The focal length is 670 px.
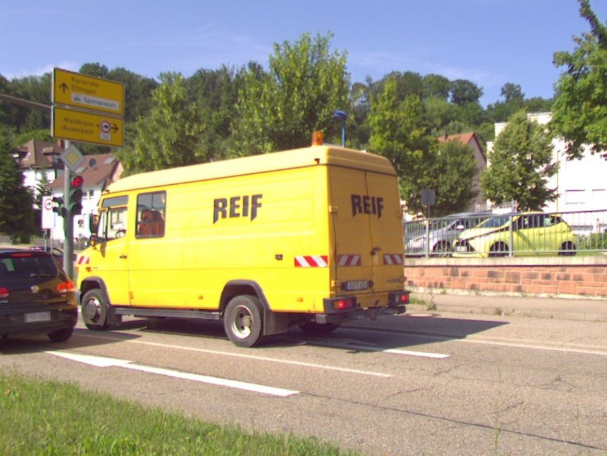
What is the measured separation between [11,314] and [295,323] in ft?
13.3

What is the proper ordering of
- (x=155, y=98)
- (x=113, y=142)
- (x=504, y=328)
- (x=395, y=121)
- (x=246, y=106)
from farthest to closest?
(x=155, y=98)
(x=395, y=121)
(x=246, y=106)
(x=113, y=142)
(x=504, y=328)

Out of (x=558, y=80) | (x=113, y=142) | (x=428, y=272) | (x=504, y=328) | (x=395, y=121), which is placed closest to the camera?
(x=504, y=328)

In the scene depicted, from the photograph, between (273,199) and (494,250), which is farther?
(494,250)

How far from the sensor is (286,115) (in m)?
22.8

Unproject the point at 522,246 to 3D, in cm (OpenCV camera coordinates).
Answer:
(597, 50, 1820)

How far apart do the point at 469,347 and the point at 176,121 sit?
25.1m

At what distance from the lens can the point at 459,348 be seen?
937cm

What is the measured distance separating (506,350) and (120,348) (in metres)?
5.58

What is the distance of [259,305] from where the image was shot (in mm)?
9571

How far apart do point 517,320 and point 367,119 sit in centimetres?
1608

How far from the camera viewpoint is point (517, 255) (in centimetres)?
1814

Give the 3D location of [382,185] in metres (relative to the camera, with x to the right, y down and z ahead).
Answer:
(1.18, -0.62, 10.02)

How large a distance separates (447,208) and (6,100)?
3909 centimetres

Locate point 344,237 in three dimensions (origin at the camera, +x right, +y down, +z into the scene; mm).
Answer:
(563, 118, 9059)

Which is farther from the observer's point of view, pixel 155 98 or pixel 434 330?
pixel 155 98

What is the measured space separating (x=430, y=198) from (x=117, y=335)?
18180mm

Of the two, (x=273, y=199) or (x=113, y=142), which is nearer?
(x=273, y=199)

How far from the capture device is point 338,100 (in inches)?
855

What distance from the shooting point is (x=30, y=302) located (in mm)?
9638

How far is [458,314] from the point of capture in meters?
13.4

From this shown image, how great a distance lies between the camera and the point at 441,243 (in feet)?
56.9

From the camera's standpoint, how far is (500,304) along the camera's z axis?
1421 cm
